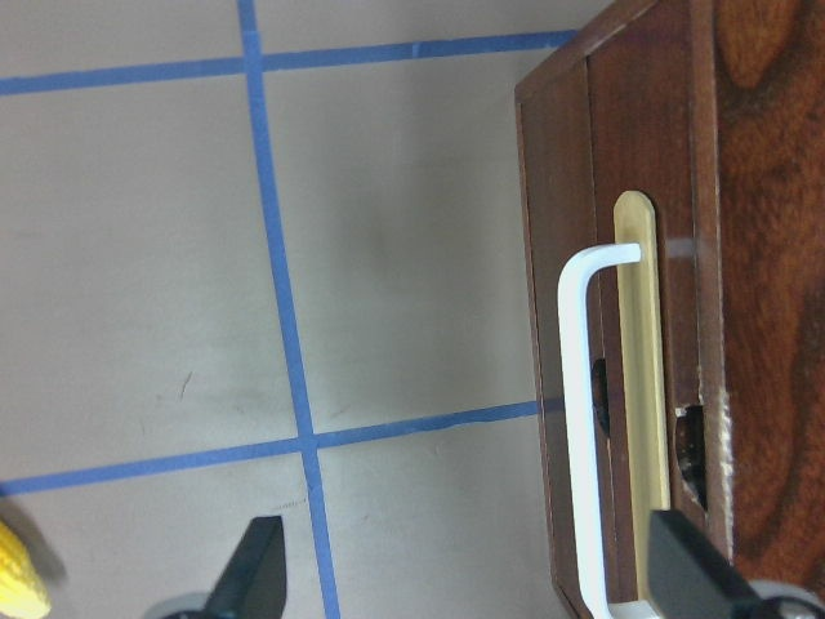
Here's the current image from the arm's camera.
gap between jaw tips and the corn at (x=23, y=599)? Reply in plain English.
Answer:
Around 352mm to the corn at (x=23, y=599).
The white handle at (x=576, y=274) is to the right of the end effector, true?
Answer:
yes
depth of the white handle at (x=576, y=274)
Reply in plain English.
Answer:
The white handle at (x=576, y=274) sits about 233mm away.
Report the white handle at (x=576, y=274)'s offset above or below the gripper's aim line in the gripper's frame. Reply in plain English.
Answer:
64mm up in the tool frame.
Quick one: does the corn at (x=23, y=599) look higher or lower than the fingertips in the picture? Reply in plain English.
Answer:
In the picture, the corn at (x=23, y=599) appears lower than the fingertips.
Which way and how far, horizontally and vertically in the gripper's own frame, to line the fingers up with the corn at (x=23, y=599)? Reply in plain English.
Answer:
Go 258mm left and 144mm down.
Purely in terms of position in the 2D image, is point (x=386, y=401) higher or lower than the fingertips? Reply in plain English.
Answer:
In the 2D image, point (x=386, y=401) appears higher than the fingertips.
